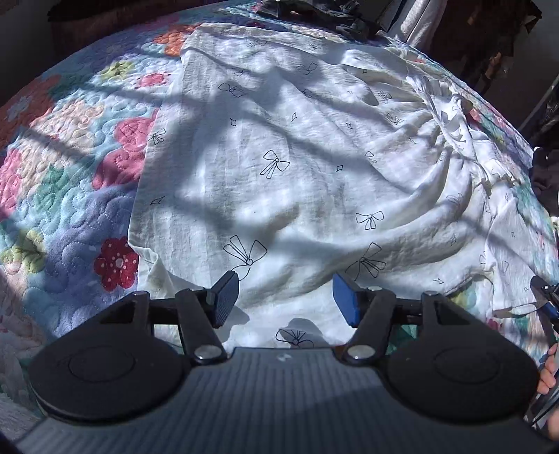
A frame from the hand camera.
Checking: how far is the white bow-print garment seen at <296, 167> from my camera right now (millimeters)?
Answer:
252 mm, roughly.
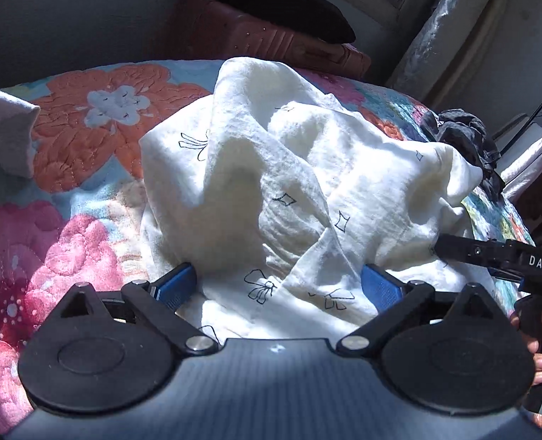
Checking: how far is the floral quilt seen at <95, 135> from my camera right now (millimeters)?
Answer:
168 mm, roughly.
